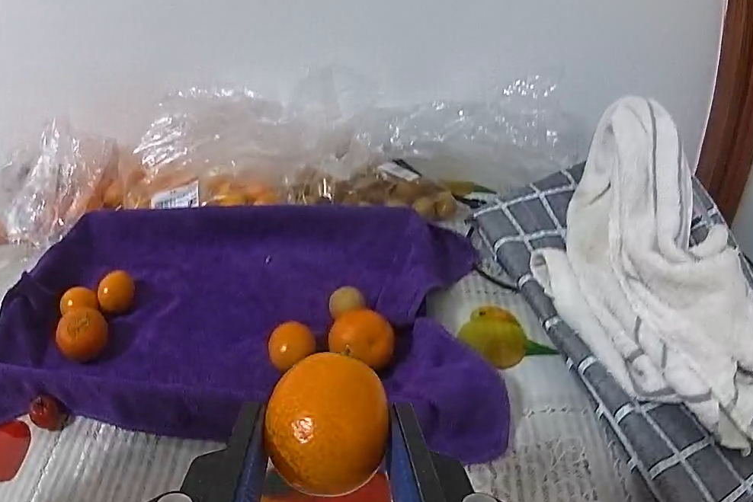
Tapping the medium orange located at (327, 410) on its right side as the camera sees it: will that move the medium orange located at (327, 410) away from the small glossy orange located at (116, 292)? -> No.
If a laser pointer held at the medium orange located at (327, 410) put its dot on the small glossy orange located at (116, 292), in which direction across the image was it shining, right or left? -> Left.
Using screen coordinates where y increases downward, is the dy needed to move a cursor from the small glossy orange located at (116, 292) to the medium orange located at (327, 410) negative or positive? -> Positive.
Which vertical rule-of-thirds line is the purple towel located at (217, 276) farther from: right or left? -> Right.
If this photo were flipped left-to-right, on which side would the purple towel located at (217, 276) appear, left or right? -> Right.
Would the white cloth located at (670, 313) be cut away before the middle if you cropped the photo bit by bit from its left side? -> No.
